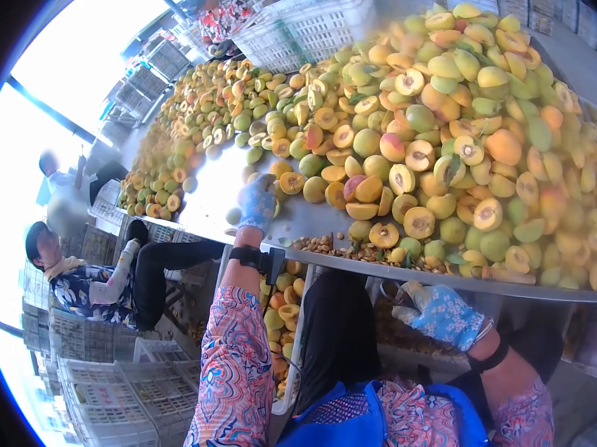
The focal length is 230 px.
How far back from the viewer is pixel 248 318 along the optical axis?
0.33 m

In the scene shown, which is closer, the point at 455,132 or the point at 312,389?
the point at 455,132

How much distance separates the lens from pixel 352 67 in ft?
1.48

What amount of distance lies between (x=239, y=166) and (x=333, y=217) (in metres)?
0.40

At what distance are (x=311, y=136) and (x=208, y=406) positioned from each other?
0.55 metres

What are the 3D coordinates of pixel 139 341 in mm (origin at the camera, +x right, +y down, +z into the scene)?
(-887, 615, 900)

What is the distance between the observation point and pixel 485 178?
0.942ft

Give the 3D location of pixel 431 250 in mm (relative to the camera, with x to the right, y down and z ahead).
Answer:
(232, 47, 353)

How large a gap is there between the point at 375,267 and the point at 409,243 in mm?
81

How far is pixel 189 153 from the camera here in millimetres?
900

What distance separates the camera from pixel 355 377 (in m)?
0.37

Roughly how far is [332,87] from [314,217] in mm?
377

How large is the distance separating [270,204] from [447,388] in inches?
17.16

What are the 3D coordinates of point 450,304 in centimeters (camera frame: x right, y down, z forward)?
(20.7, 11.2, 25.1)

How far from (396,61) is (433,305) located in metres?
0.46

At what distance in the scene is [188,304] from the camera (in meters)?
1.22

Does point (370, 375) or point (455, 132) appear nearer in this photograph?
point (455, 132)

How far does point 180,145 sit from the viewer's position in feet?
2.95

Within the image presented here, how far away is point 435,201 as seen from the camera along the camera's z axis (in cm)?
36.2

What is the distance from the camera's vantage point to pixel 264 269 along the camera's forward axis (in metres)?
0.41
